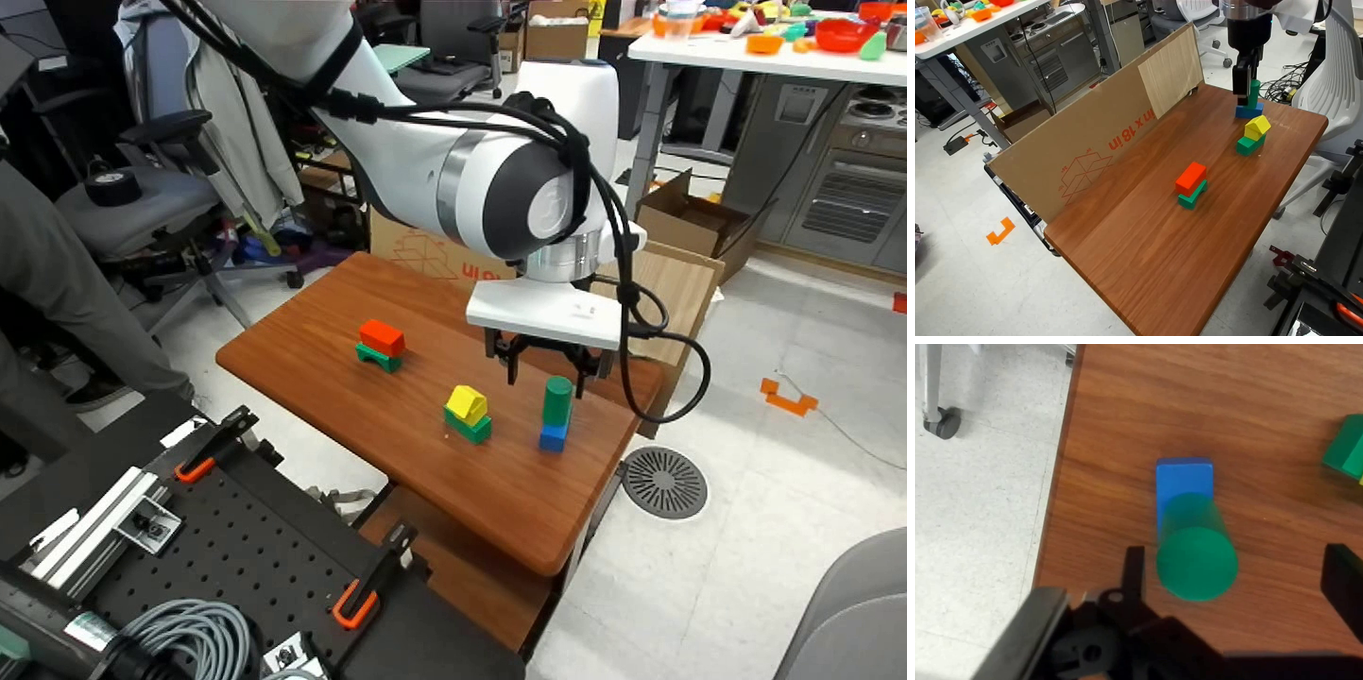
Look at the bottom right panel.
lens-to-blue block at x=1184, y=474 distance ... 19.1 cm
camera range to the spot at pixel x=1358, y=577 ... 13.0 cm
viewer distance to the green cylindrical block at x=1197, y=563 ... 13.6 cm
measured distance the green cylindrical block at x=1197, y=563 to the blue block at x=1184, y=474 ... 6.6 cm
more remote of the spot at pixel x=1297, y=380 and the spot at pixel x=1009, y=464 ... the spot at pixel x=1009, y=464
